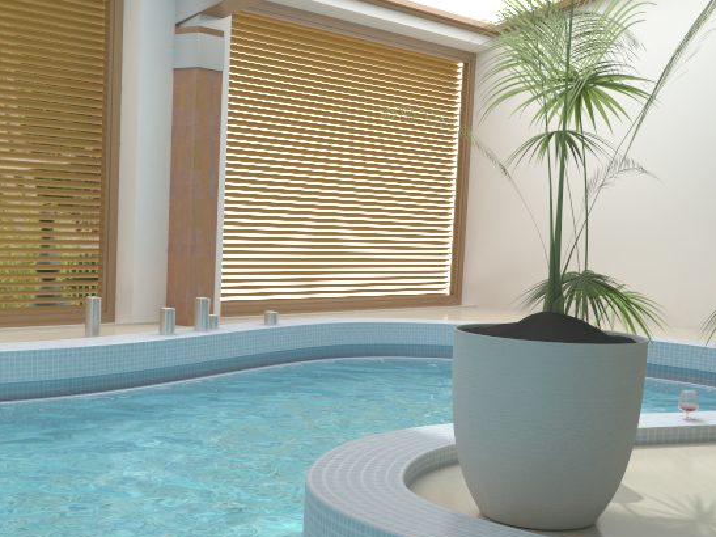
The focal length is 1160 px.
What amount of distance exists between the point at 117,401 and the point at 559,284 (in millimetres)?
4232

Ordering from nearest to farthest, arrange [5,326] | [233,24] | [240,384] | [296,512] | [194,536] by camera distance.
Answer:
[194,536] < [296,512] < [240,384] < [5,326] < [233,24]

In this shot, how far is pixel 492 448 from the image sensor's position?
3781mm

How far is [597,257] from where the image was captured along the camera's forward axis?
1303 cm

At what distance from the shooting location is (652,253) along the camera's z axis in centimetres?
1262

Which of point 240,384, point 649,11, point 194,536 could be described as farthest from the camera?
point 649,11

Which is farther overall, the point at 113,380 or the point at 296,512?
the point at 113,380

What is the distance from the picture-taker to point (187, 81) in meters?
9.95

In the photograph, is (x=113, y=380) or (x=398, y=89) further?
(x=398, y=89)

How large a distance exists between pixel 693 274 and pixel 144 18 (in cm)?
626

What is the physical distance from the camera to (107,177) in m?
9.87

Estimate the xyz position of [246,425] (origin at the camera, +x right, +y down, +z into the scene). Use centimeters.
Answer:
(-67, 94, 688)

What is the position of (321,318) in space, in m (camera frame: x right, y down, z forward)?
(-0.33, 0.46, 10.48)

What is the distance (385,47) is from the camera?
1315 centimetres

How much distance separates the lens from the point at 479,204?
46.0ft

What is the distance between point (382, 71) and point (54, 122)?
14.8 feet

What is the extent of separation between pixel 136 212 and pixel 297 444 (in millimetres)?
4057

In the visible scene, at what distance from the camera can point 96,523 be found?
457 cm

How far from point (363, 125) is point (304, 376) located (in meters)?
4.48

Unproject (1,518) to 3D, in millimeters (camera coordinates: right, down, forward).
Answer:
(-1427, 998, 4566)

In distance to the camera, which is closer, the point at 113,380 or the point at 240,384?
the point at 113,380

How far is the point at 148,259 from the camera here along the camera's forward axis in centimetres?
996

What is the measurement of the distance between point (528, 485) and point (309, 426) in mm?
3317
